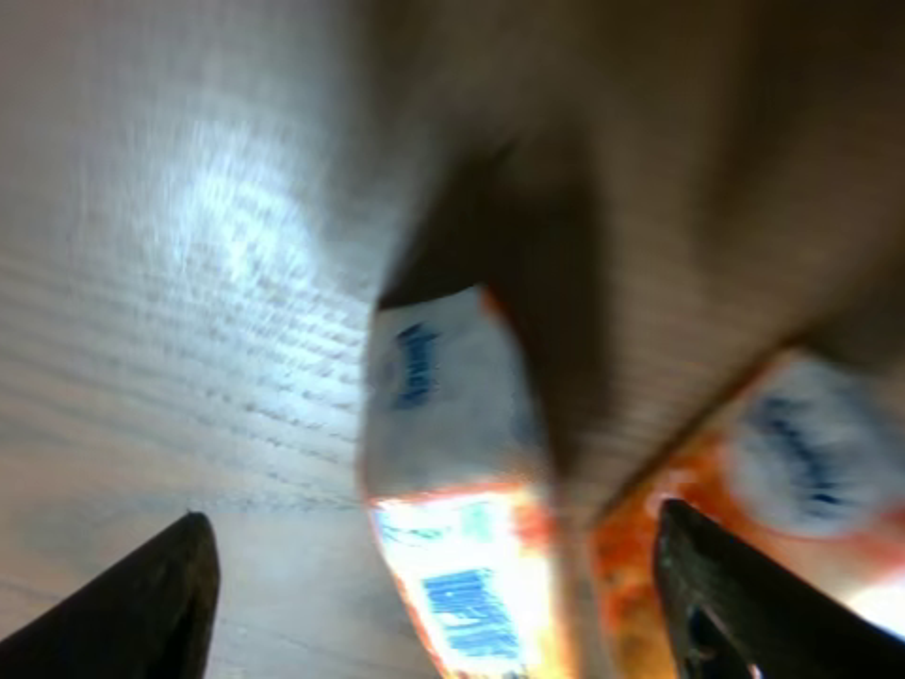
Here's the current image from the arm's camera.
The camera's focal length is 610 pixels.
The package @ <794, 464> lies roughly 0.08 meters from the fingertips.
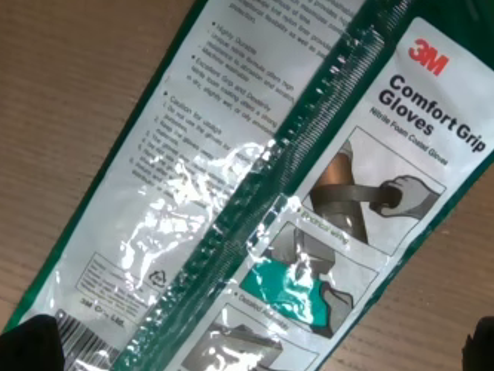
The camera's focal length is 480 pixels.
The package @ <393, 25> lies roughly 0.13 meters from the fingertips.
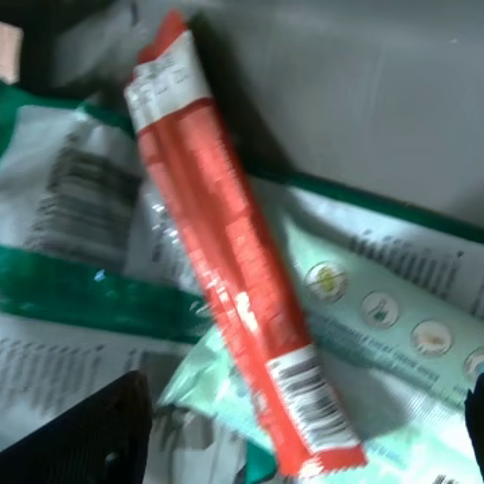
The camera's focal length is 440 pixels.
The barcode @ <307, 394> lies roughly 0.04 meters from the fingertips.
